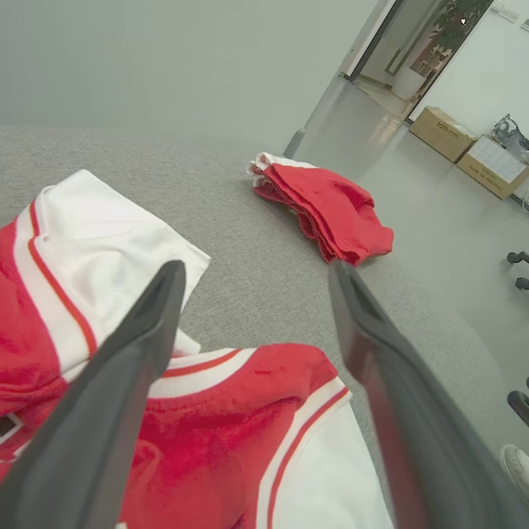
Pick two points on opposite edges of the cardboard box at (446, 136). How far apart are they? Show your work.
Real span ≈ 52.4 cm
Edge pixels: (419, 116), (466, 151)
Apparent span = √((466 - 419)² + (151 - 116)²) = 59 px
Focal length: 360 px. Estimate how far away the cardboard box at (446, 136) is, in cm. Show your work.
Depth = focal length × real span / apparent span = 360 × 52.4 / 59 = 319.7 cm
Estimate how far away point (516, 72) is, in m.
2.984
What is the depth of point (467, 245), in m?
1.945
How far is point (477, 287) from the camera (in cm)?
161.1
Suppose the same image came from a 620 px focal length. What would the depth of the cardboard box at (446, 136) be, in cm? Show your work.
Depth = focal length × real span / apparent span = 620 × 52.4 / 59 = 550.6 cm
